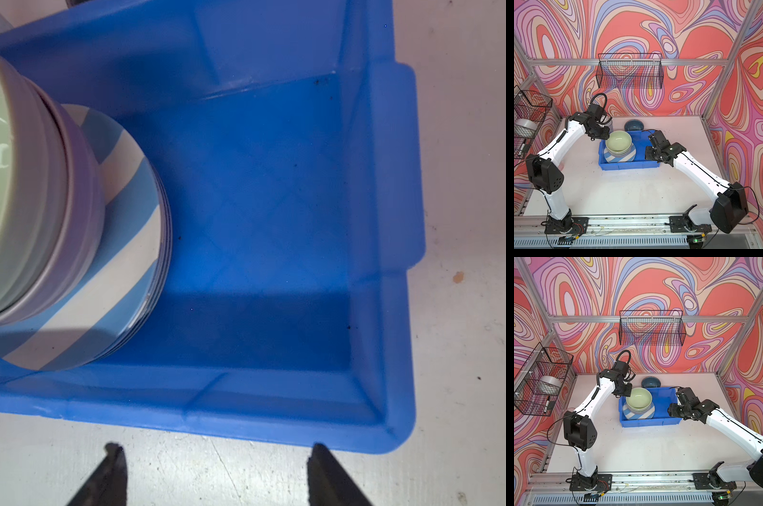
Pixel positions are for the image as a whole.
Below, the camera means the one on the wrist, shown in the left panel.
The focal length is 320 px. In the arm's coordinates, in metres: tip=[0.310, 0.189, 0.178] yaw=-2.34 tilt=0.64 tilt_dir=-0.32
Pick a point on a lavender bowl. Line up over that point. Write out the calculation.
Lavender bowl: pixel (74, 231)
Where the gripper would land: (267, 388)
Error right in the image ≈ -0.109 m
Error up in the image ≈ 0.088 m
Image right, in the arm's axes = (cos(yaw), sin(yaw)) = (cos(-2.34), sin(-2.34)) = (-0.696, -0.718)
Image up, in the arm's axes = (-sin(yaw), cos(yaw)) = (0.718, -0.696)
Move = error right × image right + error up × image up = -0.109 × (-0.696, -0.718) + 0.088 × (0.718, -0.696) = (0.139, 0.017) m
Target = tip + move = (0.310, 0.189) + (0.139, 0.017) = (0.449, 0.206) m
Length of the move = √(0.139² + 0.017²) = 0.140 m
Lined up already (within 0.02 m)? 0.140 ≥ 0.02, so no
